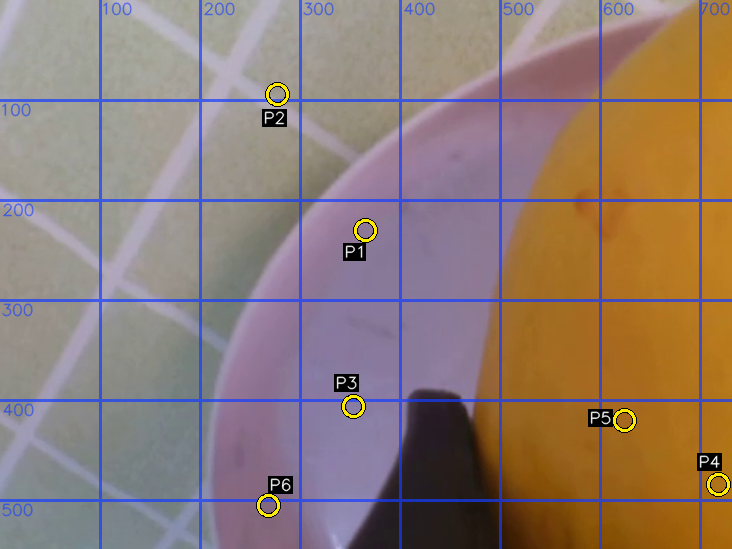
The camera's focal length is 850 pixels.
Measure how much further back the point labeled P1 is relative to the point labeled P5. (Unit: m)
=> 0.080
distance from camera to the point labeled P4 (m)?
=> 0.066
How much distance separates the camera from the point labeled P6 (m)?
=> 0.172
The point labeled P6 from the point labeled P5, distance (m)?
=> 0.112
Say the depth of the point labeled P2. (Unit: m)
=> 0.152
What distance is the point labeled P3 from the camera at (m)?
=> 0.171
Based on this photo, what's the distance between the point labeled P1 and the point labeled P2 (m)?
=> 0.029
